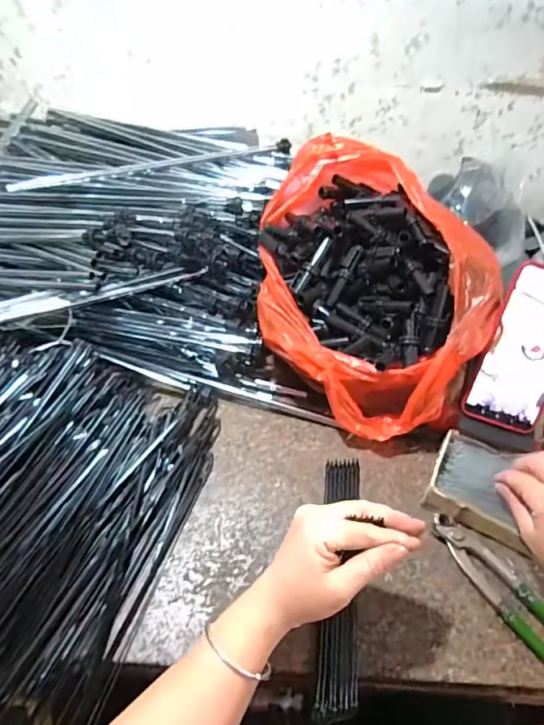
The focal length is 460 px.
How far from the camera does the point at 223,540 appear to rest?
1.439 ft

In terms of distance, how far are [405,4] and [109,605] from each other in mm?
738

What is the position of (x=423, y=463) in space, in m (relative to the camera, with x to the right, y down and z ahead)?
(0.173, 0.116, 0.498)

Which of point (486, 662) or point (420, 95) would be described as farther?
point (420, 95)

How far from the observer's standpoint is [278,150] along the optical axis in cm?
68.0

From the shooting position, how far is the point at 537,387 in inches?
17.51

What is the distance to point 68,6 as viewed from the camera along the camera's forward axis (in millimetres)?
622

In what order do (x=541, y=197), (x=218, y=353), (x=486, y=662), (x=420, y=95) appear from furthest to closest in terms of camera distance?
(x=541, y=197), (x=420, y=95), (x=218, y=353), (x=486, y=662)

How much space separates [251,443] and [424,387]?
0.657 feet

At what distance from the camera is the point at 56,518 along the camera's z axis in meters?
0.417

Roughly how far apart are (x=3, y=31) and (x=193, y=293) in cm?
42.7

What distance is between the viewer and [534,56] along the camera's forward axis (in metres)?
0.599

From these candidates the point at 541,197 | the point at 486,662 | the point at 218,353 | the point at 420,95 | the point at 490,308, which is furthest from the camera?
the point at 541,197

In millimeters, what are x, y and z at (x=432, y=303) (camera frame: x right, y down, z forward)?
(169, -59, 469)

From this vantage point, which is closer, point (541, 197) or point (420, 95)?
point (420, 95)

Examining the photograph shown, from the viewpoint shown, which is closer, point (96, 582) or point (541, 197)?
point (96, 582)

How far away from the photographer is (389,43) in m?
0.609

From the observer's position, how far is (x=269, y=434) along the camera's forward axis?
52.4cm

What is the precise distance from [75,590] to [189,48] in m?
0.660

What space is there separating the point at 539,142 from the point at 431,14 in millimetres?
243

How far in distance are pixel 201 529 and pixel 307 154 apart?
1.365 feet

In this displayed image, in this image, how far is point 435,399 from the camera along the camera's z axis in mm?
458

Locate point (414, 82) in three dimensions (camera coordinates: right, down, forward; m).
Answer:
(0.196, -0.376, 0.637)
